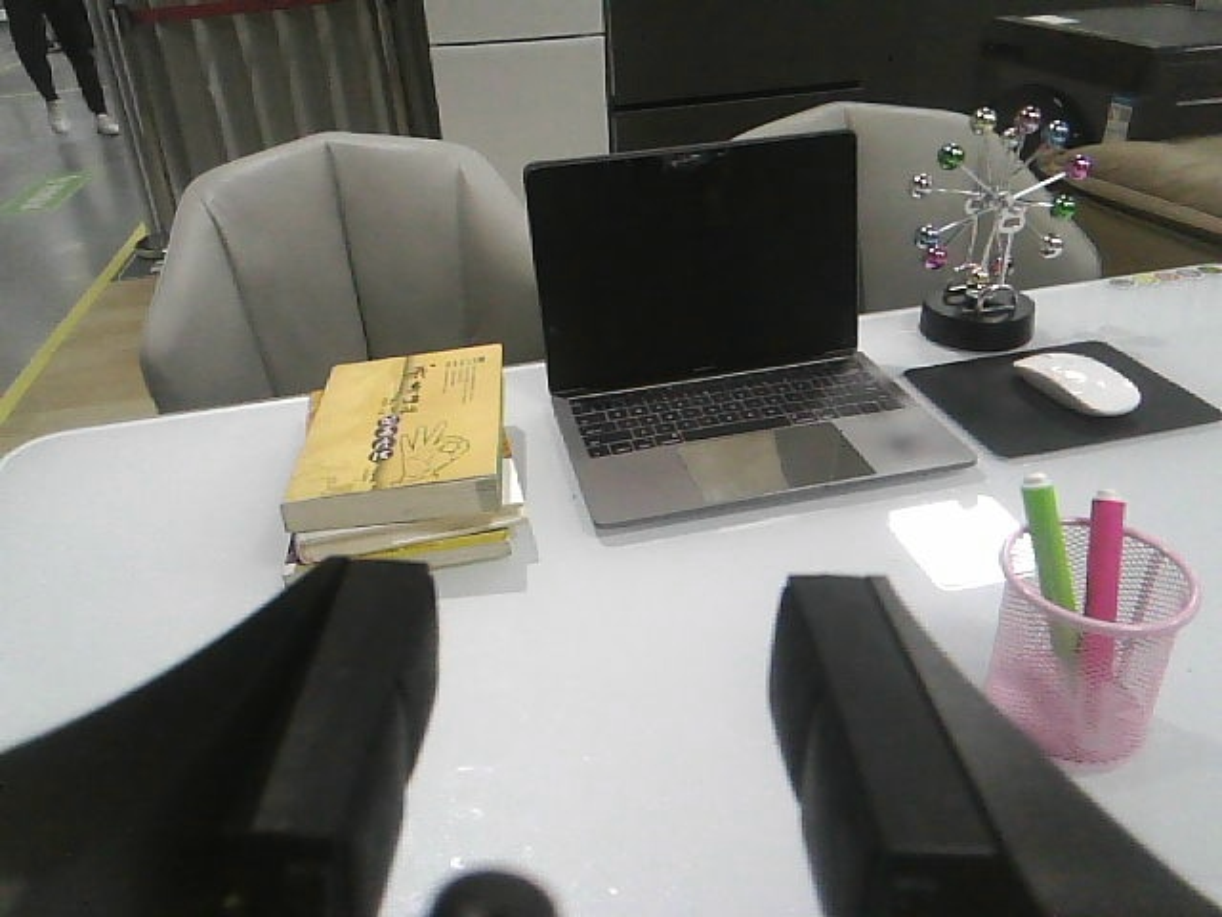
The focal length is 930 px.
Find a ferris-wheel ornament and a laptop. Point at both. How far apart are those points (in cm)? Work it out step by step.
Ferris-wheel ornament: pixel (982, 314), depth ≈ 90.5 cm
Laptop: pixel (697, 266), depth ≈ 84.0 cm
Offset in the image plane ≈ 28.1 cm
Depth offset = 90.5 − 84.0 = 6.5 cm
Total distance = √(offset in the image plane² + depth offset²) = √(28.1² + 6.5²) = 28.8 cm
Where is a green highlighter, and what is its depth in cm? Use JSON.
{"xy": [1037, 488], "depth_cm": 48.4}
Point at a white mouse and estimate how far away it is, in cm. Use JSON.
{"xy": [1075, 381], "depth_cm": 79.4}
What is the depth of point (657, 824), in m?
0.468
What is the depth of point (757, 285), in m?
0.858
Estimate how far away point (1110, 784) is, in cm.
47.3
